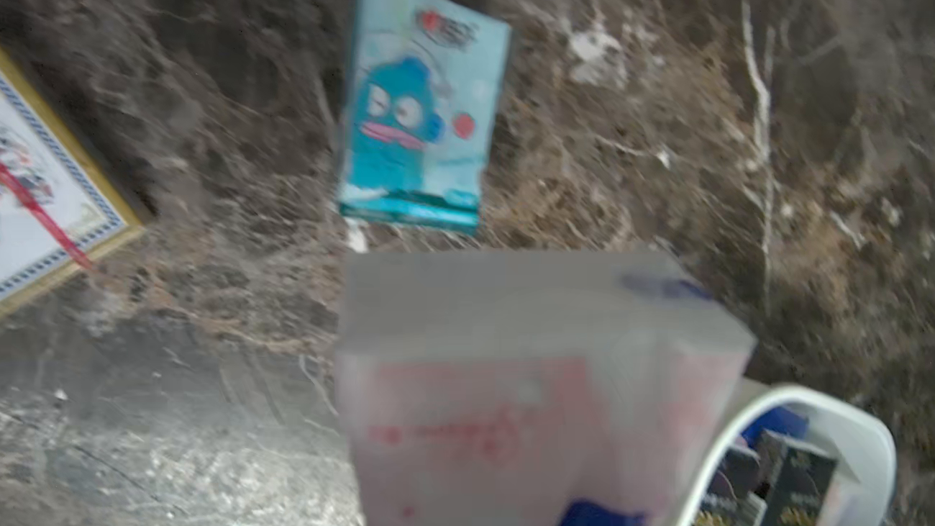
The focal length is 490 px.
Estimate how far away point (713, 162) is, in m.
0.259
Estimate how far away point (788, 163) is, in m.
0.282
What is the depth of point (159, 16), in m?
0.154
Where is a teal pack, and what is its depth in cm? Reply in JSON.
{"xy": [422, 103], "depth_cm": 16.5}
